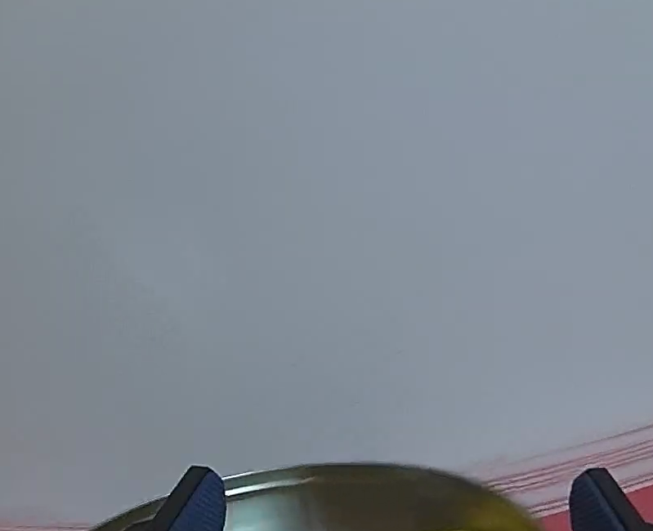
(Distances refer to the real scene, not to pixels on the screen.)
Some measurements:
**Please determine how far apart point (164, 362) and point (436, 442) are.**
They're about 9.9 inches apart.

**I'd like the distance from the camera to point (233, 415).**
Approximately 16.5 inches.

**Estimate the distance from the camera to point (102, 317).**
Roughly 16.3 inches from the viewpoint.

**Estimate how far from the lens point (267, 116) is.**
Point (267, 116) sits about 15.9 inches away.

